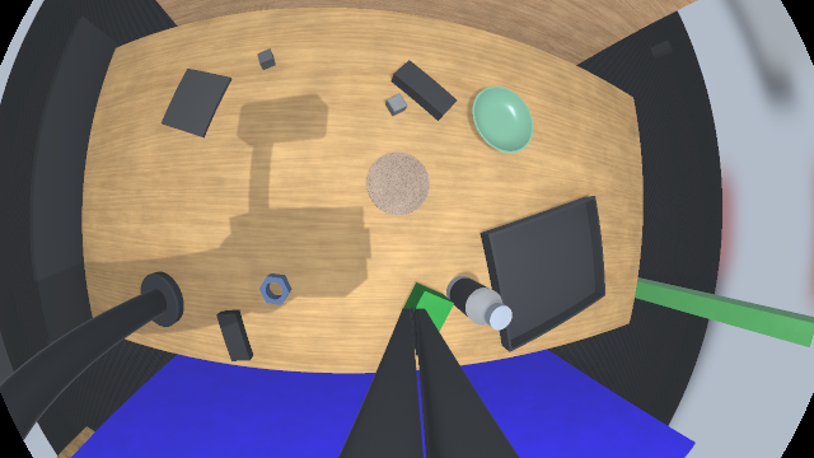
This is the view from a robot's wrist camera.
Operator: Is the pointing axis of your fingers within 2 inches of the block at (430, 303)?
Robot: No
Operator: After a 6 inches push forward along its pointing axis, is the end effector still shy of the bowl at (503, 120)?
Robot: Yes
Operator: Tell me the distance from the camera to the block at (396, 104).
Robot: 13.9 inches
Operator: Distance the end effector must still advance to come level with the nut?
Robot: 7.2 inches
Operator: What's the forward offset of the block at (424, 89) from the fingertips along the tool axis?
Robot: 11.0 inches
Operator: How far do I shift left or right to line up with the coaster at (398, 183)?
Robot: Left 0.3 inches
Operator: From the tips of the fingers, how far is it to the block at (234, 335)?
Robot: 13.2 inches
